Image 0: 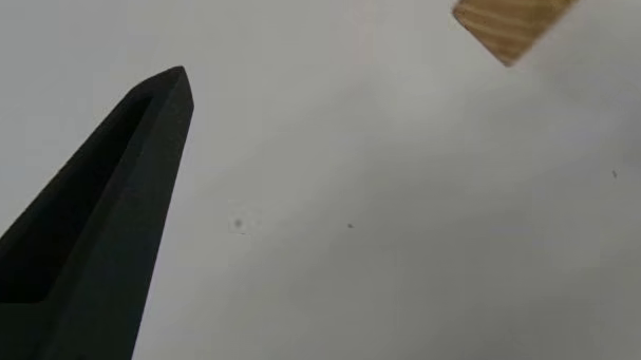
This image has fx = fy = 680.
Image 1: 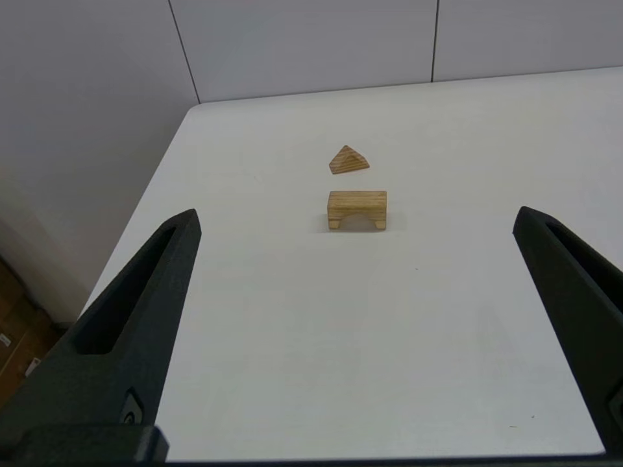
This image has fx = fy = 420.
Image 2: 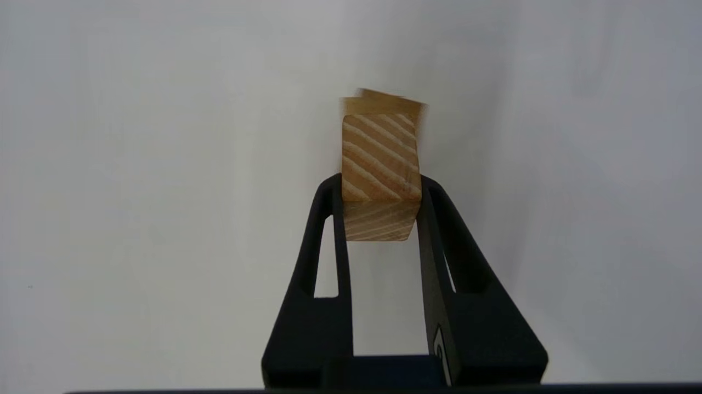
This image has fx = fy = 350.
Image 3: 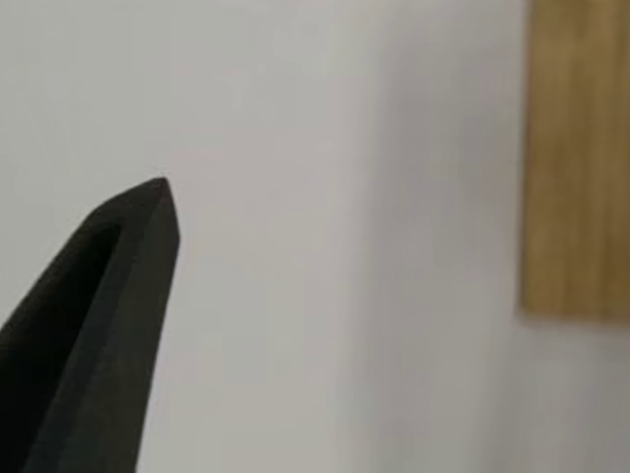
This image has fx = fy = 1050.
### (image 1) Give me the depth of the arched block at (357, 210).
That's 0.422 meters.

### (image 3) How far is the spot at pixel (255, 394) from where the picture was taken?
I'd estimate 0.235 meters.

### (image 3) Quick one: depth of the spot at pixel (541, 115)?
Estimated at 0.172 meters.

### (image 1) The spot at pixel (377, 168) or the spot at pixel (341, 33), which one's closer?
The spot at pixel (377, 168).

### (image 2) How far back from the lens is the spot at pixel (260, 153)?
I'd estimate 0.209 meters.

